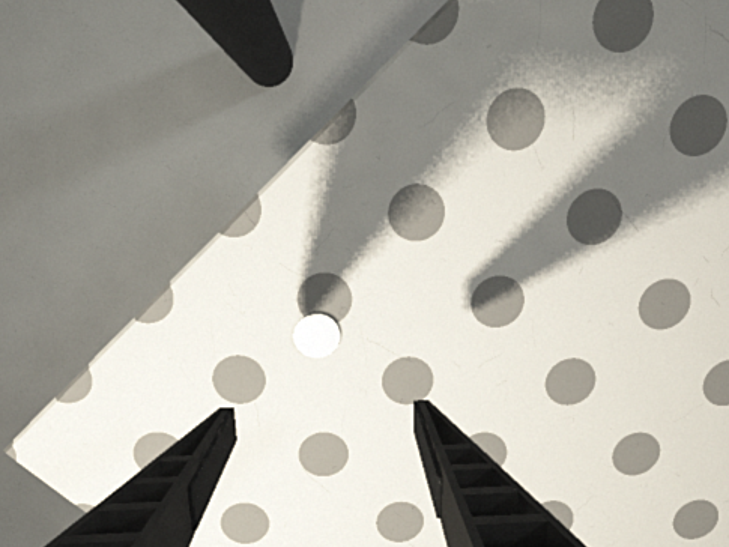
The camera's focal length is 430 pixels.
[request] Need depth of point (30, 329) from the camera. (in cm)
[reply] About 83.7 cm
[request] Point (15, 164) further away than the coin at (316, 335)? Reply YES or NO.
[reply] YES
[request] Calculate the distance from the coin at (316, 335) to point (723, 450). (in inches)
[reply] About 8.4 in
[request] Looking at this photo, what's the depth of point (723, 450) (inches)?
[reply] About 8.4 in
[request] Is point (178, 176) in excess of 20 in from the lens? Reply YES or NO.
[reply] YES
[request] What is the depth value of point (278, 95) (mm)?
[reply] About 766 mm
